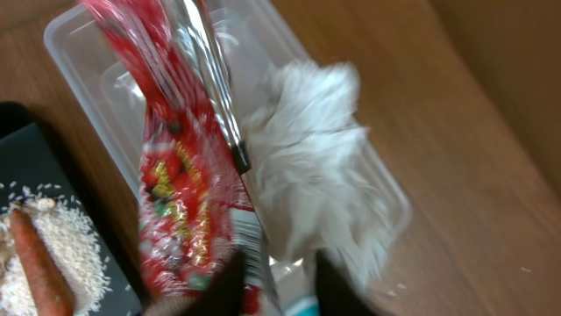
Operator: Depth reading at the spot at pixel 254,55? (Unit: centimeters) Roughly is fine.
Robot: From the viewpoint of this photo, the spot at pixel 254,55 is 37 centimeters away.
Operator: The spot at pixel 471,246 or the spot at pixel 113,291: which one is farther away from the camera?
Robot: For the spot at pixel 471,246 versus the spot at pixel 113,291, the deeper object is the spot at pixel 471,246.
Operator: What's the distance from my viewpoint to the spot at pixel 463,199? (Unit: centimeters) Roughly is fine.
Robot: The range from the camera to the spot at pixel 463,199 is 37 centimeters.
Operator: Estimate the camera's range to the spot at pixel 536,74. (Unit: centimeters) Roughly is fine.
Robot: From the lens, the spot at pixel 536,74 is about 32 centimeters away.
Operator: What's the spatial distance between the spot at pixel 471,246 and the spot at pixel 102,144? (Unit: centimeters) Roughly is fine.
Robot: The distance separating the spot at pixel 471,246 and the spot at pixel 102,144 is roughly 47 centimeters.
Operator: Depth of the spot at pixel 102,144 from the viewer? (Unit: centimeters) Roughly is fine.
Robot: In this image, the depth of the spot at pixel 102,144 is roughly 34 centimeters.
